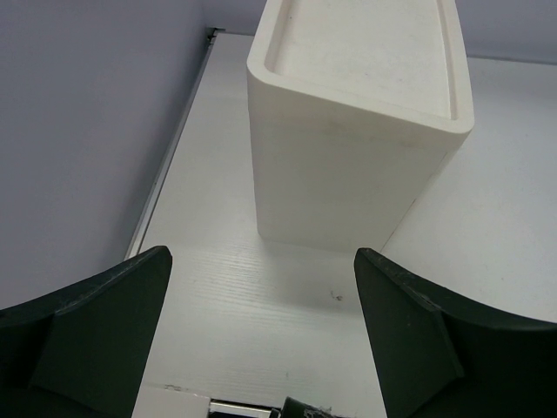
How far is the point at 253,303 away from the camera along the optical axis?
444 mm

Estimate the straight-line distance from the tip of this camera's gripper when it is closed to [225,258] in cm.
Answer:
33.7

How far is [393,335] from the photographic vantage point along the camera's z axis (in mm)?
104

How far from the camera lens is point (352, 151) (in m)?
0.306

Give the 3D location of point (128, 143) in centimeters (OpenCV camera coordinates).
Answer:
(-20.9, -10.2, 48.5)

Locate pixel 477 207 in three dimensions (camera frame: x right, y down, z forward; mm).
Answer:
(316, -10, 525)

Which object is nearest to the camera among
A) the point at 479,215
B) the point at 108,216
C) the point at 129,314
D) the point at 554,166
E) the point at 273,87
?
the point at 129,314

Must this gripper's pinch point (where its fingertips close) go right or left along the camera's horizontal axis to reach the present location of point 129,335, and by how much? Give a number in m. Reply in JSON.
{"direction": "left", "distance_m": 0.041}

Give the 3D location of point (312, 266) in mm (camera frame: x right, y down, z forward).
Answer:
(52, 73, 471)

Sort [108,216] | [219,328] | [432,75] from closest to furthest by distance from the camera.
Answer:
[432,75], [219,328], [108,216]

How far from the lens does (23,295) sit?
1.088 feet

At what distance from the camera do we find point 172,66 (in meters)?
0.609

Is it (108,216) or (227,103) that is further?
(227,103)

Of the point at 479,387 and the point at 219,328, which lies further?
the point at 219,328

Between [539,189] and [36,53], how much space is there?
0.697 metres

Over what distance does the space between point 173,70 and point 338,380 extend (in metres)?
0.568

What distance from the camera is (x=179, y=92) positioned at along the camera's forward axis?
64.9 cm

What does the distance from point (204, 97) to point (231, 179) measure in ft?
0.673

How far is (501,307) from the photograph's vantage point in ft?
1.459

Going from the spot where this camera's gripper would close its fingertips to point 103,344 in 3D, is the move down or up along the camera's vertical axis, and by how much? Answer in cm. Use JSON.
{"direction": "down", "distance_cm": 1.8}

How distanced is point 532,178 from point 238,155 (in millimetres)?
487

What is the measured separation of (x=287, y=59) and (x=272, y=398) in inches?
14.34

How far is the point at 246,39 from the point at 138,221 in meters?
0.474

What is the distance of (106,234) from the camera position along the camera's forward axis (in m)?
0.453

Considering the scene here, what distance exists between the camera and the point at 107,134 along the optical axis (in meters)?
0.438

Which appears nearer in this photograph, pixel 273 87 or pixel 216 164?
pixel 273 87

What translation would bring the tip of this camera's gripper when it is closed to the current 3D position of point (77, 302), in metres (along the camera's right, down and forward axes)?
(-0.043, 0.005, -0.067)
